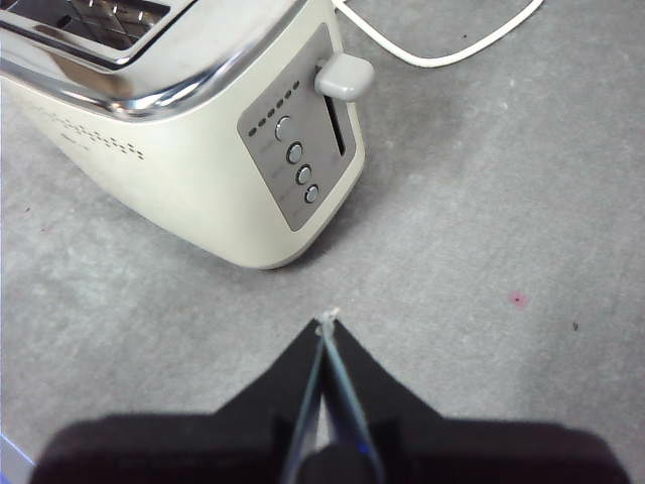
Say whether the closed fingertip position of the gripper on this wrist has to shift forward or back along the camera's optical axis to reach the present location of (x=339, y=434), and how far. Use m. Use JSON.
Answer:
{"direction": "back", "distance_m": 0.033}

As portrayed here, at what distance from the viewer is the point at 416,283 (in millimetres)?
327

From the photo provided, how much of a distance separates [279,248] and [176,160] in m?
0.105

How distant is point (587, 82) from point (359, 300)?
270 mm

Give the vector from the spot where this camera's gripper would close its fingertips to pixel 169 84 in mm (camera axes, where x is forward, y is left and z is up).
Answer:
(74, 73, 97)

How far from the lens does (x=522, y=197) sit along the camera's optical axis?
0.344m

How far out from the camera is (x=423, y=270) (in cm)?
33.2

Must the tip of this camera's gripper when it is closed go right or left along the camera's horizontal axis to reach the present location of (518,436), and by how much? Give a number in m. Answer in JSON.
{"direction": "right", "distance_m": 0.023}

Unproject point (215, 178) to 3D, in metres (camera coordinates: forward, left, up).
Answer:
(0.247, 0.063, 0.033)

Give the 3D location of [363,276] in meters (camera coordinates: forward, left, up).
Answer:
(0.339, -0.025, -0.027)

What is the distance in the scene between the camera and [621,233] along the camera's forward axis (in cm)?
31.3

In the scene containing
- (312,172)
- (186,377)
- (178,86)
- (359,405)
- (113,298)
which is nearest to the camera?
(359,405)

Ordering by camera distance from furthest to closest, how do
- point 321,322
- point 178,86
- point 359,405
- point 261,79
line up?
point 261,79 > point 178,86 > point 321,322 > point 359,405

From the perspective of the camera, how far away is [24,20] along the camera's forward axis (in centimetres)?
26.0

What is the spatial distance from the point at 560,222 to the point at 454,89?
0.161 metres

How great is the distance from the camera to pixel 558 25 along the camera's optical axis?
426 mm

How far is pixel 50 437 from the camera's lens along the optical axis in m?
0.328

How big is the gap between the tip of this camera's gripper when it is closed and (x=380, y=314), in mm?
194

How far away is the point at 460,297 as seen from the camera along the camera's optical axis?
31.6 cm

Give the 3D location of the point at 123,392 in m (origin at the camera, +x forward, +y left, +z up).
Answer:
(0.334, 0.151, -0.111)

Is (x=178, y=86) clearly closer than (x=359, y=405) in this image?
No

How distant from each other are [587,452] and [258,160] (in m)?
0.223

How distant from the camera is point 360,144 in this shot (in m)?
0.349

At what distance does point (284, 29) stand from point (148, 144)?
89 mm

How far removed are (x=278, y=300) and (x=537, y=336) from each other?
0.592 ft

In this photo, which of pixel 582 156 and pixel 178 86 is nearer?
pixel 178 86

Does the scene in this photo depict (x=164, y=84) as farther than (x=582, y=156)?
No
